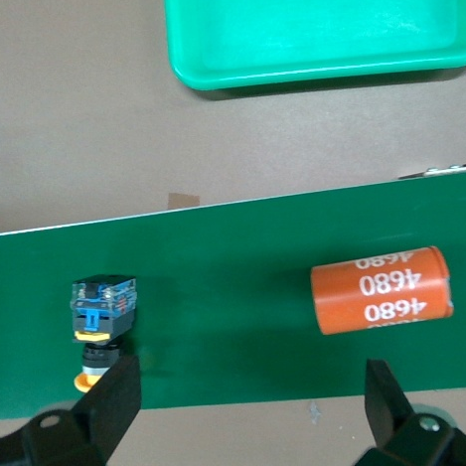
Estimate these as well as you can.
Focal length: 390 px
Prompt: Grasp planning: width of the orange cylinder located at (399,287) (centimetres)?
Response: 4.1 centimetres

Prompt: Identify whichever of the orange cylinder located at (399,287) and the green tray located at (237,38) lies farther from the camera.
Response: the green tray

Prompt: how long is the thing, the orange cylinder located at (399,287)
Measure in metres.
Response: 0.078 metres

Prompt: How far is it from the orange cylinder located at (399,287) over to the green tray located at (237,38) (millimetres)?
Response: 246 millimetres

